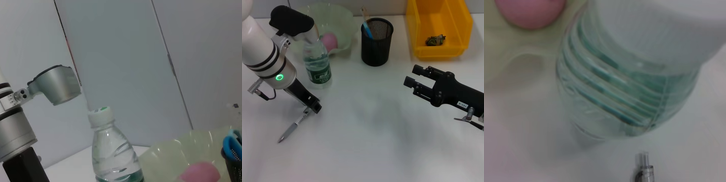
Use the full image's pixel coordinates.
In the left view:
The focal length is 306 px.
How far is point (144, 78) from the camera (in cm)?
71.1
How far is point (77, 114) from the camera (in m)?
0.943
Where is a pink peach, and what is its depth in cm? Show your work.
Position in the image: (200, 173)
Edge pixels: (184, 171), (218, 171)
Size in the image = 218 - 184 = 34 px
True size ≈ 4.9 cm
Distance from the camera = focal length · true size / size in the image = 306 · 4.9 / 34 = 44.1 cm
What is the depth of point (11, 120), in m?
0.357
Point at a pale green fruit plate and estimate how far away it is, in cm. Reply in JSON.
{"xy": [168, 154], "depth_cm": 56.2}
